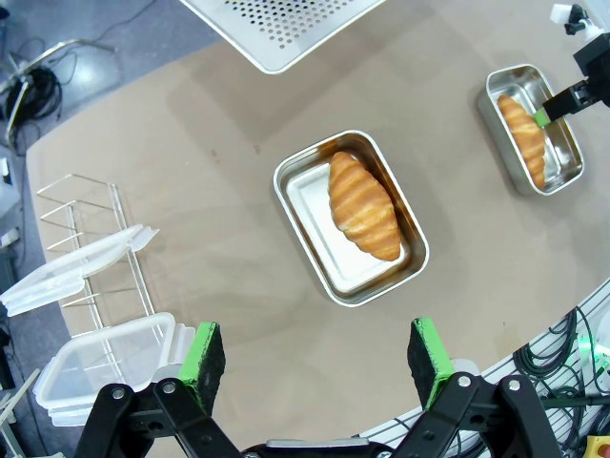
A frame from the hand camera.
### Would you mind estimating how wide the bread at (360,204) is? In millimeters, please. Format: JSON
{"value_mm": 68}

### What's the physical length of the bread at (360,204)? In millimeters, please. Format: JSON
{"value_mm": 121}

